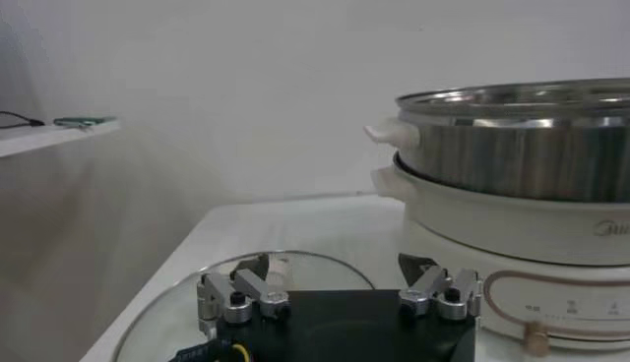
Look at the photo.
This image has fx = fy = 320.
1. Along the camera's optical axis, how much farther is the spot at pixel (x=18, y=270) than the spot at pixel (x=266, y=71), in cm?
15.2 cm.
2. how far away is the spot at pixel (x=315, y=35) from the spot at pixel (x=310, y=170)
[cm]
27.0 cm.
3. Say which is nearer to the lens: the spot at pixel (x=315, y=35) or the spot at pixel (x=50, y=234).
The spot at pixel (x=315, y=35).
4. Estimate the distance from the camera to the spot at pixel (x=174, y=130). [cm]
68.1 cm.
